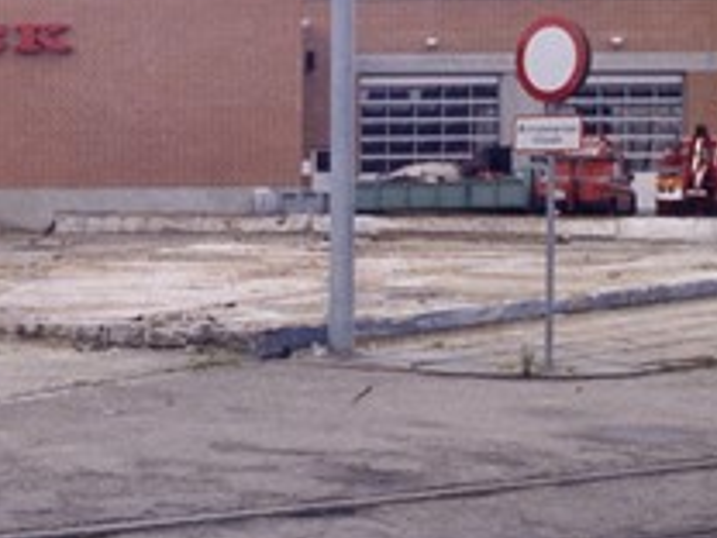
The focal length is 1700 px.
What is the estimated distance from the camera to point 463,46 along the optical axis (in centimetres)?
5547

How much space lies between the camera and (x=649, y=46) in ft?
183

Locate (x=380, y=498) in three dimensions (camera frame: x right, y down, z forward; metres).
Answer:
(0.11, 1.20, 8.98)

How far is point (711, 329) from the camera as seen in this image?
61.3 feet

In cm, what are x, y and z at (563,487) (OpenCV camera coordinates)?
(110, 119, 944)

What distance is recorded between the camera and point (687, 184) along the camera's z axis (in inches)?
1757

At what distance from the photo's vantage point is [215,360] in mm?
15043

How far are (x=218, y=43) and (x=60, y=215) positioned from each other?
716cm

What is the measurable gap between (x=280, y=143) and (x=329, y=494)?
40.2 m

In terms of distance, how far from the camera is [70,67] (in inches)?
1900

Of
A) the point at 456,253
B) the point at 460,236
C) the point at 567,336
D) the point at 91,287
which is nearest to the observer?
the point at 567,336

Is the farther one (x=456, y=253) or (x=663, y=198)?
(x=663, y=198)

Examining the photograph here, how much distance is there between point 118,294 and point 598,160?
27.1 metres

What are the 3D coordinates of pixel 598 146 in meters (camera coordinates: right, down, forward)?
(6.52, -3.36, 47.79)

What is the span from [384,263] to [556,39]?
15.9 m

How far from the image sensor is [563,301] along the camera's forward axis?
69.7 feet

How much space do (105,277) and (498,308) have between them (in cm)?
828

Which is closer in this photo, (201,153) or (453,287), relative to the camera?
(453,287)

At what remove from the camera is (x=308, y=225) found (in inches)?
1642

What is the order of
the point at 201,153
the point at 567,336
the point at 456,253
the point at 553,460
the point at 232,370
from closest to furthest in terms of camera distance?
the point at 553,460 < the point at 232,370 < the point at 567,336 < the point at 456,253 < the point at 201,153

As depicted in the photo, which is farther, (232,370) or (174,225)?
(174,225)

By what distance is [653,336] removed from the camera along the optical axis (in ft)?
58.8

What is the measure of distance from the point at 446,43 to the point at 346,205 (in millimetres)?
40507
